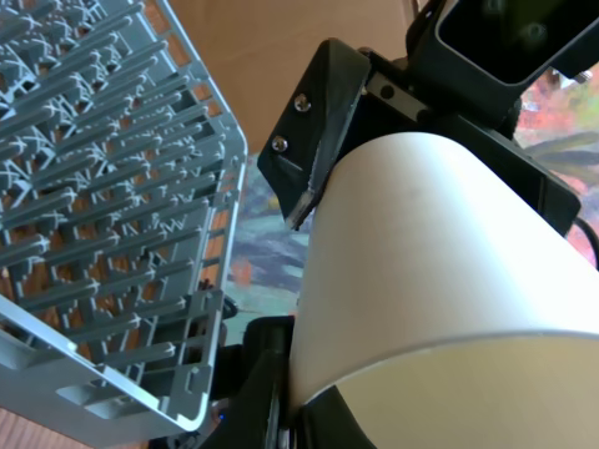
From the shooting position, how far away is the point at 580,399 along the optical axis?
0.10 meters

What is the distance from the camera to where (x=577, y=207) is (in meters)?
0.17

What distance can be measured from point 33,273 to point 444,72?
0.38 meters

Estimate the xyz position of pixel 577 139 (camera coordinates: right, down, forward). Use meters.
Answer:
(0.657, -0.202, 0.967)

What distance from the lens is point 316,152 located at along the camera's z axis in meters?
0.15

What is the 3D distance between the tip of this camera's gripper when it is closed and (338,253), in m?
0.03

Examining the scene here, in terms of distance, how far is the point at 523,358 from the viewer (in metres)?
0.11

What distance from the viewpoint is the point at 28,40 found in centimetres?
40.6

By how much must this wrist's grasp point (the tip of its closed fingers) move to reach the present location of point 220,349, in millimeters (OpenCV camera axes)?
(-91, 115, 384)

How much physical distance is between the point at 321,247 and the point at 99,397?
0.29 metres

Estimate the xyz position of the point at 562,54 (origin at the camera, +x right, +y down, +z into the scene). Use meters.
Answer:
(0.096, -0.062, 0.149)

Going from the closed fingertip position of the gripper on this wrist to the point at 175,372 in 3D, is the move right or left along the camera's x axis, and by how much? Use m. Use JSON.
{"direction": "left", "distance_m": 0.119}

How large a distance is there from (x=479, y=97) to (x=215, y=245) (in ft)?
1.36

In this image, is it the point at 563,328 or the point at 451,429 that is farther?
the point at 451,429

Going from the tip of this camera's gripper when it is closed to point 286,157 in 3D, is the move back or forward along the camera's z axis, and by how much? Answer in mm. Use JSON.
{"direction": "forward", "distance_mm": 61}

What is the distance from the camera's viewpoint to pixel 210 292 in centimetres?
45.4

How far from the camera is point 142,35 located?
0.58 metres

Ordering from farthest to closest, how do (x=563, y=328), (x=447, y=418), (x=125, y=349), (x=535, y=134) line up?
1. (x=535, y=134)
2. (x=125, y=349)
3. (x=447, y=418)
4. (x=563, y=328)

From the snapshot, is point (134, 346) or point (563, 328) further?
point (134, 346)

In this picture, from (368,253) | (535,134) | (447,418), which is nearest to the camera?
(368,253)

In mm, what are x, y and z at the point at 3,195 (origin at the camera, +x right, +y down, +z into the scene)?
(-256, -25, 341)

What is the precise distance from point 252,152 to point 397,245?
847mm

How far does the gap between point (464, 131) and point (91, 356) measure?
0.39 meters

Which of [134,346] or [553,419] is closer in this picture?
[553,419]

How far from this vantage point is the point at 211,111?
26.40 inches

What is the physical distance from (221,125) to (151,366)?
42.0 centimetres

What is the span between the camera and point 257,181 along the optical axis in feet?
3.11
